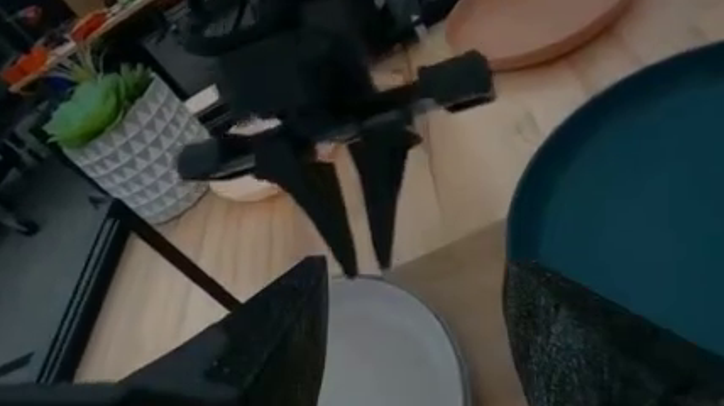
Of point column 65, row 362 and point column 454, row 389, the one sitting further away is point column 65, row 362.
The difference in camera distance, point column 498, row 235 minus point column 711, row 393, is 258 mm.
The depth of point column 464, row 44 exceeds that of point column 667, row 378 by 491 mm.
The real-world distance between point column 317, row 198 and point column 65, row 362 is approximately 369 mm.
Point column 317, row 198 appears at a camera distance of 305 mm.
